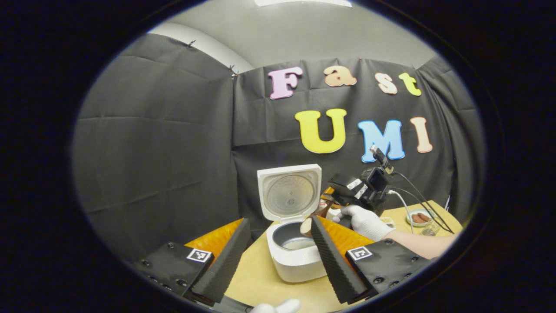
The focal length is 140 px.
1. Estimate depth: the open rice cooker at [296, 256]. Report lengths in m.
Looks like 0.311 m.
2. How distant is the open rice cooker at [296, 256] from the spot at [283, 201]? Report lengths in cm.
I get 27.2 cm.
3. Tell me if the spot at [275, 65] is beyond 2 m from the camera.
no
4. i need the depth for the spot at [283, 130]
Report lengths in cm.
Estimated at 96.7 cm.
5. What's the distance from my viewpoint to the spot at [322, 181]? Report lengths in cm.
I'd say 91.3 cm.
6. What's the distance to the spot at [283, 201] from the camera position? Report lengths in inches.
Close to 21.6 in.
